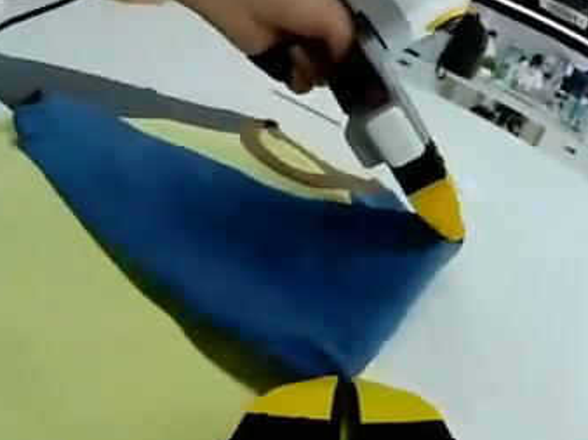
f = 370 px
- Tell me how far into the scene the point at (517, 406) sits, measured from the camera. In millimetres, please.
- 150 mm, roughly.
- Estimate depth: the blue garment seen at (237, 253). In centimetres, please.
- Maybe 18.7 cm.
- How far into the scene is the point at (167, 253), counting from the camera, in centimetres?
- About 17.7 cm.
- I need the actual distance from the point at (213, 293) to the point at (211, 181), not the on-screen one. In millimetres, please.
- It comes to 89 mm.
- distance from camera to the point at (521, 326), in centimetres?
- 20.5 cm.
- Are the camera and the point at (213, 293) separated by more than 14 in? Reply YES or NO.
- NO
